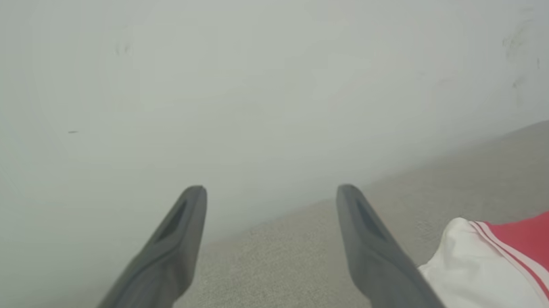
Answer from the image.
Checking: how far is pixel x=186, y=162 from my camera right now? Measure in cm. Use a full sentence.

Looking through the camera, pixel x=186, y=162 is about 54 cm away.

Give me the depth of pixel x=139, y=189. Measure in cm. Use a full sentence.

Pixel x=139, y=189 sits 53 cm from the camera.

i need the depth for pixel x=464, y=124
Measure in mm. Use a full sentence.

The depth of pixel x=464, y=124 is 688 mm.

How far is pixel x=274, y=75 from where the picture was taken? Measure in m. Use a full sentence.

Seen from the camera, pixel x=274, y=75 lies at a depth of 0.54 m.

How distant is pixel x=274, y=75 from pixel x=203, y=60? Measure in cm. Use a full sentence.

Pixel x=203, y=60 and pixel x=274, y=75 are 11 cm apart.

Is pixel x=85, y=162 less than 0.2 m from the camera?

No.

